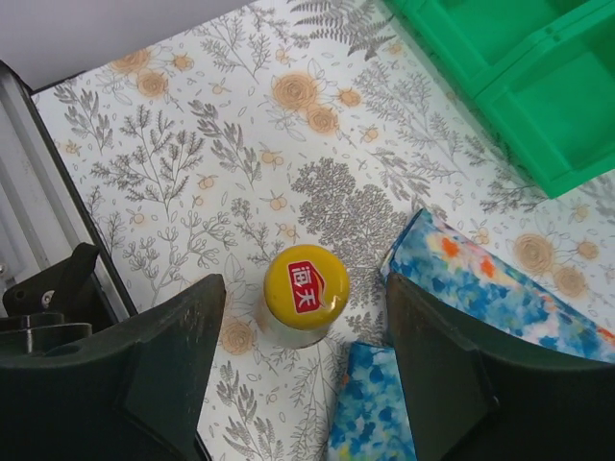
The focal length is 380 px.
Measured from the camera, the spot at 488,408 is 6.5 cm away.
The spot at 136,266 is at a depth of 32.5 cm.
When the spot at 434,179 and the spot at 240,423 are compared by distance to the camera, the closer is the spot at 240,423.
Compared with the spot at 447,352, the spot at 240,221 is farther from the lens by 25.7 cm.
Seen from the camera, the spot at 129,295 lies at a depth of 31.9 cm.
